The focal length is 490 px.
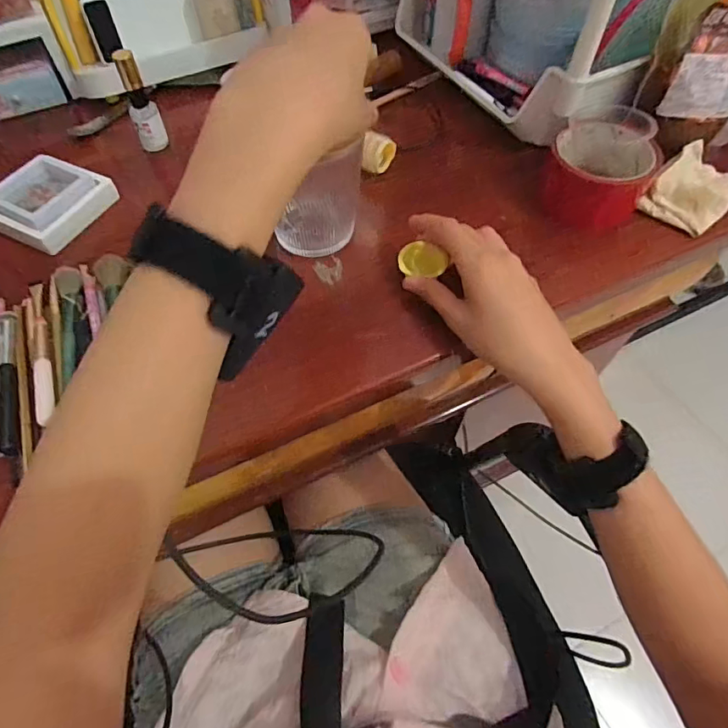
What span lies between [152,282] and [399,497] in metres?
0.420

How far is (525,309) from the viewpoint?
329 millimetres

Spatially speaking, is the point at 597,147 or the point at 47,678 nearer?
the point at 47,678

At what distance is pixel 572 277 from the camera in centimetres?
46.1

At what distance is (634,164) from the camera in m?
0.447

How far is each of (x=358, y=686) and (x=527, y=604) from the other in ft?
0.957

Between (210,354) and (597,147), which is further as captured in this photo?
(597,147)

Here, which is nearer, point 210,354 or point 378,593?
point 210,354

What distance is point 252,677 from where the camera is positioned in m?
0.403

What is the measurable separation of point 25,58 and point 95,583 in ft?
1.915

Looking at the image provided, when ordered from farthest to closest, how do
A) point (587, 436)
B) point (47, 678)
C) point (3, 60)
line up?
point (3, 60) > point (587, 436) > point (47, 678)

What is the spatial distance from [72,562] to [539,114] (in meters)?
0.488

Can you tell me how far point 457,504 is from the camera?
2.131ft

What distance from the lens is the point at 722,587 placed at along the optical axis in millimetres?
317

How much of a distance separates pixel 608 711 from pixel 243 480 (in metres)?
0.889

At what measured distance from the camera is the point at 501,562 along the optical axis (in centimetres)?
62.1

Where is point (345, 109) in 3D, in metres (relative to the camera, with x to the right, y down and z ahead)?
(-0.009, -0.124, 0.234)

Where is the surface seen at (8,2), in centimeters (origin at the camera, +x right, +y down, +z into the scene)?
(-36.4, -36.9, 46.2)

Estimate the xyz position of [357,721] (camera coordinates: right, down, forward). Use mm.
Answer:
(-6, 261, 365)

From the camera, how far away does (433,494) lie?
0.653 metres

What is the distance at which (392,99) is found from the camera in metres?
0.535

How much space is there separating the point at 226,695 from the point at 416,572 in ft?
0.635

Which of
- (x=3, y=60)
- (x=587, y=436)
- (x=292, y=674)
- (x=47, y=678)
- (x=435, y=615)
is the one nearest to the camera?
(x=47, y=678)
